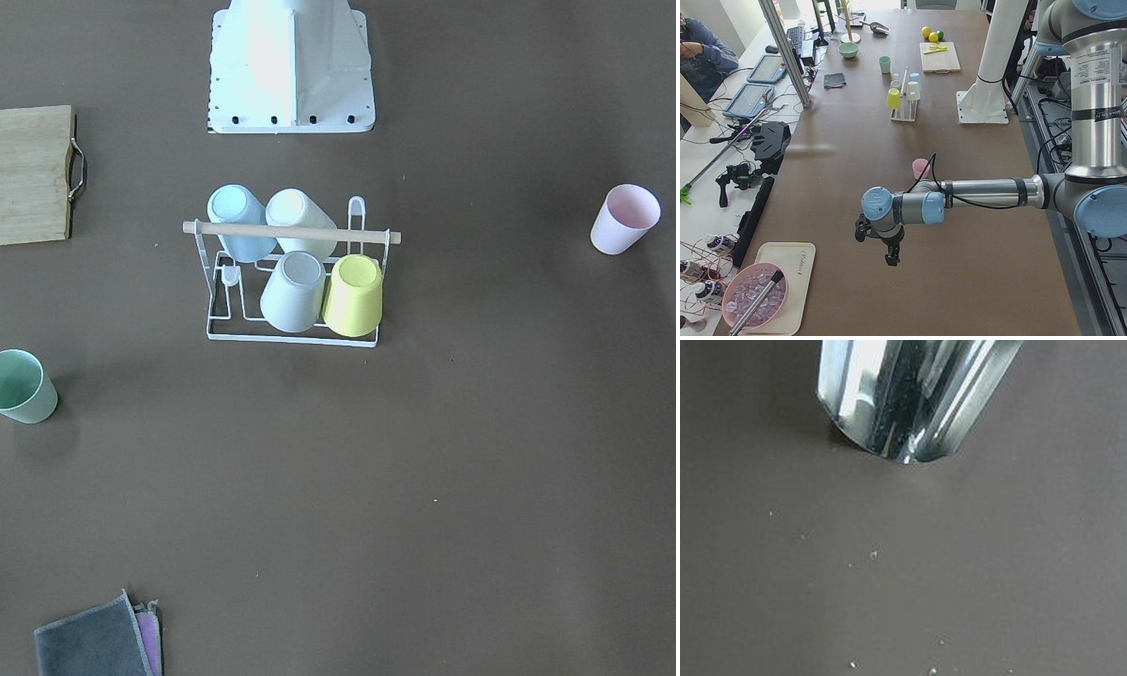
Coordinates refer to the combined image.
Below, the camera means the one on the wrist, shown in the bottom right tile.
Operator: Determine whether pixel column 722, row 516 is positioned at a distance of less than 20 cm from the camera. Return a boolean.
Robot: false
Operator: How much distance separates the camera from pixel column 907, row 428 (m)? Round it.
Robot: In this image, the depth of pixel column 907, row 428 is roughly 0.31 m.
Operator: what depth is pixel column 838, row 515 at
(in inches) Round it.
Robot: The camera sees pixel column 838, row 515 at a depth of 13 in.
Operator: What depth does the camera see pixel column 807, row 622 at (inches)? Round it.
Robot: From where the picture was taken, pixel column 807, row 622 is about 13 in away.
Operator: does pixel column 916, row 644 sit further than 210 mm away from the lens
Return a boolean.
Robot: true
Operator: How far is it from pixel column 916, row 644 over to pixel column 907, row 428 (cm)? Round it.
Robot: The direct distance between pixel column 916, row 644 and pixel column 907, row 428 works out to 10 cm.
